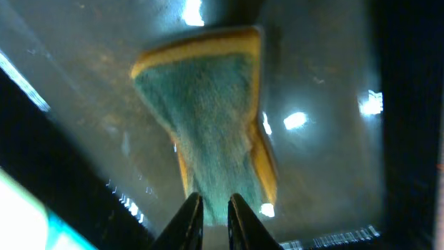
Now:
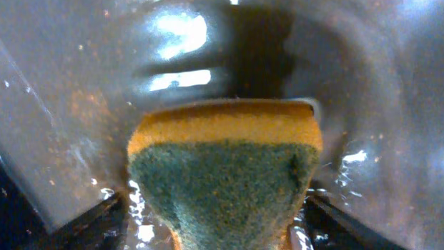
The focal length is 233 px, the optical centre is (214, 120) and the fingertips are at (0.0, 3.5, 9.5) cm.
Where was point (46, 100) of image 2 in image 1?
[66, 64]
